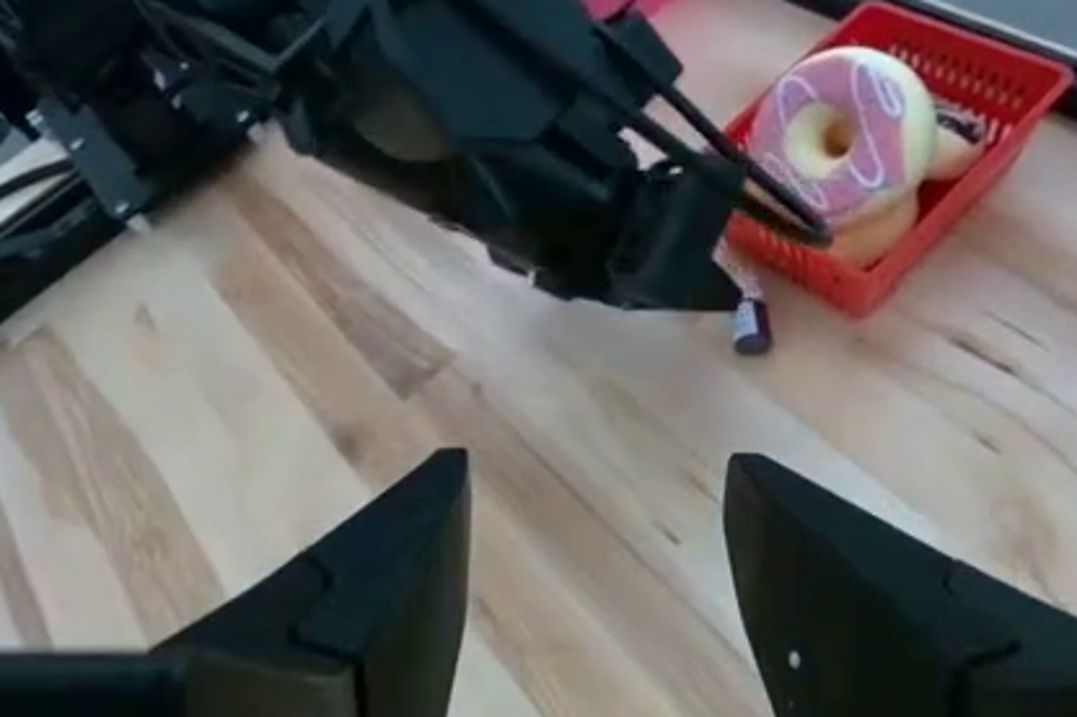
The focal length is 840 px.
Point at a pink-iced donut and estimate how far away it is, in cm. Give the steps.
Pixel: (845, 117)
Endpoints: (782, 79), (919, 181)
Span in pixels = √((919 - 782)² + (181 - 79)²) = 171 px
True span ≈ 7.9 cm
Depth = focal length × true span / span in pixels = 840 × 7.9 / 171 = 38.8 cm
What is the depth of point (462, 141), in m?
0.248
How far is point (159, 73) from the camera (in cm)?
58.5
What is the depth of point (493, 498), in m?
0.417
